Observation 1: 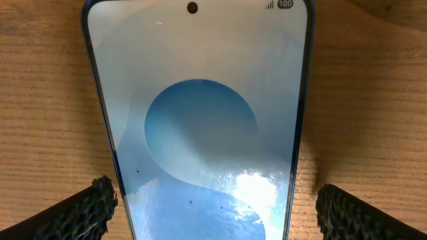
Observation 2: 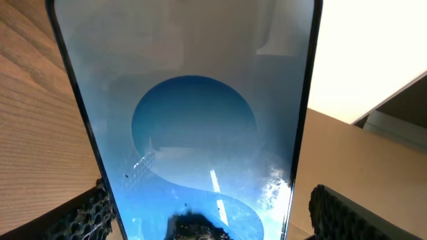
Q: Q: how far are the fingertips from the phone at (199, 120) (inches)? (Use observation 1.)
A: roughly 1.5 inches
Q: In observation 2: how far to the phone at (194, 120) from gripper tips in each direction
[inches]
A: left: 0.2 inches, up: 1.6 inches and back: 0.2 inches
